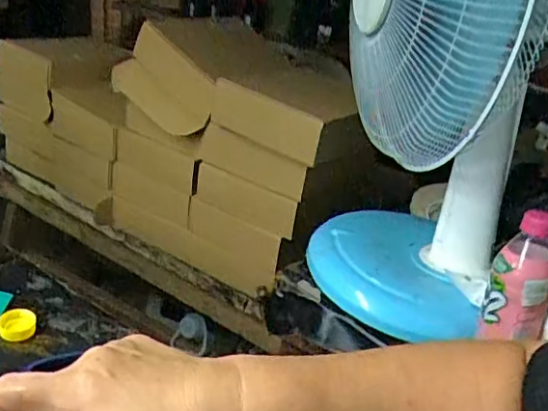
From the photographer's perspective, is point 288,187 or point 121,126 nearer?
point 288,187

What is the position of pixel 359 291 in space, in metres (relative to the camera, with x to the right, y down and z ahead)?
(0.108, 0.110, 0.745)

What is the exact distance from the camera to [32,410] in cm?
29.4

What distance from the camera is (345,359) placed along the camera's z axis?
353mm

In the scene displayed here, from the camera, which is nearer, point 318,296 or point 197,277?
point 318,296

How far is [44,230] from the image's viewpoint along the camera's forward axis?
1444 mm

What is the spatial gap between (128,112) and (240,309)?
420 mm

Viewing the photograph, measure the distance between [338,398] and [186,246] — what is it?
84.7 cm

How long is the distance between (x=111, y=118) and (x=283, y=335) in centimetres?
57.9

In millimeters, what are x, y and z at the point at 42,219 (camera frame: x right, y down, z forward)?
(-562, 34, 1388)

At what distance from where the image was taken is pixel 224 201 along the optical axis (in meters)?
1.018

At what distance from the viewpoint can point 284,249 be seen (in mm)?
956

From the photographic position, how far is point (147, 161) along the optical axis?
42.66 inches

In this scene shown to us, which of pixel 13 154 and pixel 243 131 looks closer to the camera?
pixel 243 131

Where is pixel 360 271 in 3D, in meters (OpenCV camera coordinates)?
(0.111, 0.085, 0.756)

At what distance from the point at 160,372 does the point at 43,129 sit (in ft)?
3.686

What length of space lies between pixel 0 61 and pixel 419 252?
117.2 cm

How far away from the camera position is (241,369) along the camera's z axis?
0.327m

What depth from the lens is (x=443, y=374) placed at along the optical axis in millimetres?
347

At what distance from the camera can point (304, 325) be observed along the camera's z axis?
78.8cm

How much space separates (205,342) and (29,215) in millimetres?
553

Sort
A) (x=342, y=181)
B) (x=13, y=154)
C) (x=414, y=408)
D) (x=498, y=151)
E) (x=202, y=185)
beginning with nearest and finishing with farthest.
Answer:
1. (x=414, y=408)
2. (x=498, y=151)
3. (x=342, y=181)
4. (x=202, y=185)
5. (x=13, y=154)

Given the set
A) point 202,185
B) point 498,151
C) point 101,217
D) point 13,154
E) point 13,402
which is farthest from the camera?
point 13,154
